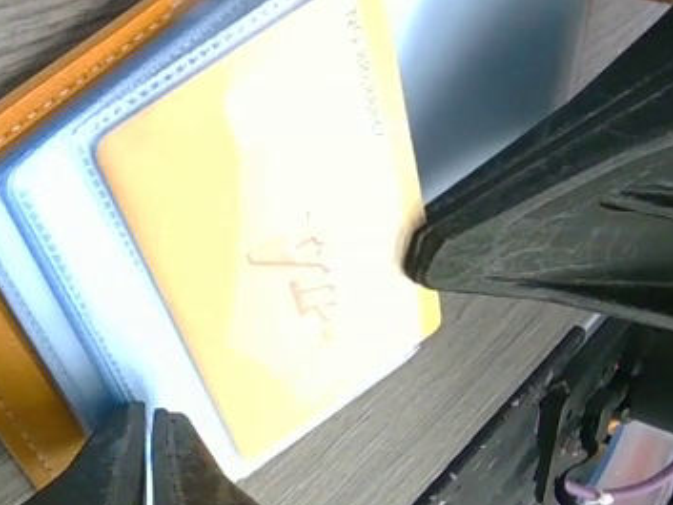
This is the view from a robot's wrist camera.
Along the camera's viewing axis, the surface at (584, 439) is 0.44 metres out.
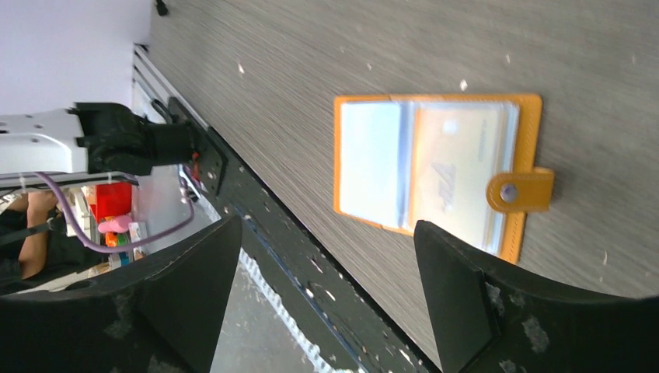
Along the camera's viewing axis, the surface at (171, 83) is 0.56 metres out.
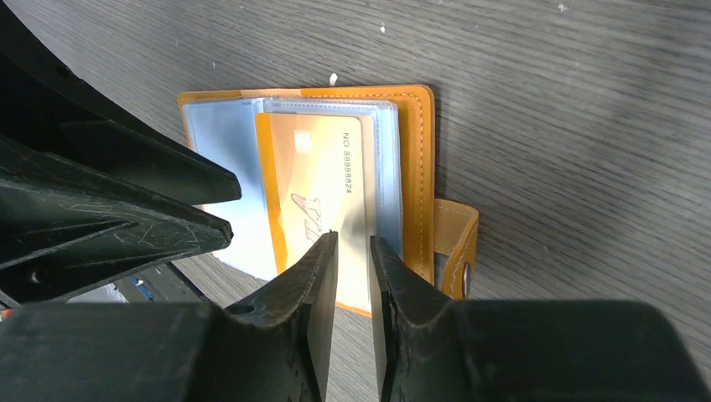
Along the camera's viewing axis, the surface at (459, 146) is 0.12 metres out.
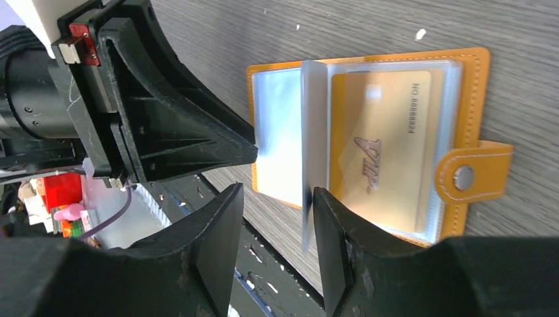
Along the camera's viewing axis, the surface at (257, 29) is 0.22 metres out.
